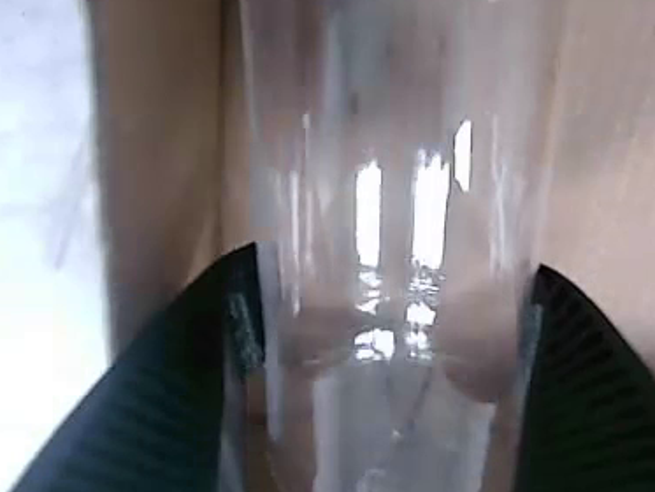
<question>Does the camera see the surface at [20, 213] from a shorter distance than the surface at [100, 478]?</question>
<answer>No.</answer>
<question>Depth to the surface at [150, 413], please. Report lengths in millimetres. Roughly is fine. Spell it out.</question>
<answer>One hundred two millimetres.</answer>
<question>From where this photo was taken, how far away is the surface at [95, 65] in millimetres? Roughly is fine. Spell it out.</question>
<answer>One hundred thirty-four millimetres.</answer>
<question>Could you figure out which of the surface at [35, 123] and the surface at [557, 478] is farther away?</question>
<answer>The surface at [35, 123].</answer>
